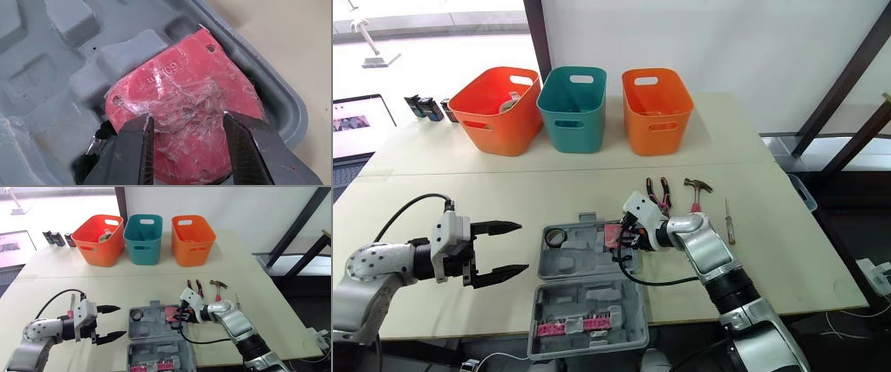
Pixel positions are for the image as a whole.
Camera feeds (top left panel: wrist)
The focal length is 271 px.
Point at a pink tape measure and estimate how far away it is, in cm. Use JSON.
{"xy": [186, 100], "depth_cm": 10.0}
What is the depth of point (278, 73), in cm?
10.5
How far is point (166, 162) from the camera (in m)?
0.10
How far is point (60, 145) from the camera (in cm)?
11.4
